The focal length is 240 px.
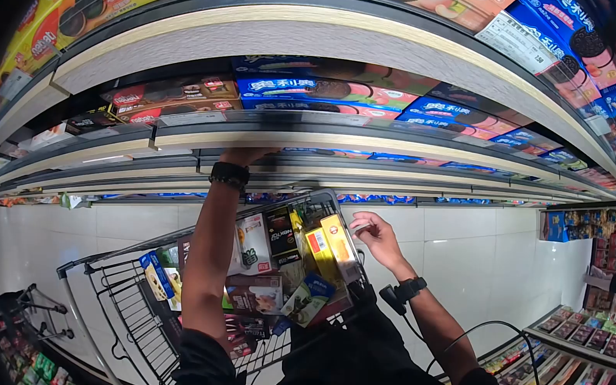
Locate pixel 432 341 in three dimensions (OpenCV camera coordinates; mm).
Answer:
(227, 277, 333)

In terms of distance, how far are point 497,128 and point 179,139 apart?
0.50 meters

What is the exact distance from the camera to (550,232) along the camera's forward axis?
4.606 ft

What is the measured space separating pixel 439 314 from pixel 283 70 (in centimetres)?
45.0

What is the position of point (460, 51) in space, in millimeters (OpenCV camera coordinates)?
(99, -99, 116)

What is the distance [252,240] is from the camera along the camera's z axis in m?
0.64

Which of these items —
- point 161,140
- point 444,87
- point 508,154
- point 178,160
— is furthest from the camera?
point 178,160

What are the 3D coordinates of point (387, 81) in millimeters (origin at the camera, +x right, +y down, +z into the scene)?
(79, -118, 219)

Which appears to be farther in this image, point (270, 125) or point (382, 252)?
point (382, 252)

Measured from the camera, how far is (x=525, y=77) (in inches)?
4.87

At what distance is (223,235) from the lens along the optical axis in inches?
13.34

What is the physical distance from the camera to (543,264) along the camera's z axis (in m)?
1.56

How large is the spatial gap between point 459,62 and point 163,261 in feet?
2.74

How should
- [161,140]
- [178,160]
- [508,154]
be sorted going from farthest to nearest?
[178,160], [508,154], [161,140]

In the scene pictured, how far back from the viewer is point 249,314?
2.117ft

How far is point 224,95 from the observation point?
0.26 metres

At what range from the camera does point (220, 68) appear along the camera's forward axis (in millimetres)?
210

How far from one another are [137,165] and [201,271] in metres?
0.45

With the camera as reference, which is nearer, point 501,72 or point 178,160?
point 501,72

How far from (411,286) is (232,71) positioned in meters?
0.44

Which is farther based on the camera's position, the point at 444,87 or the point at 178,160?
the point at 178,160

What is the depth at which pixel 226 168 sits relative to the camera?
0.36 m

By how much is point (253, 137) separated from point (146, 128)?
0.19 m
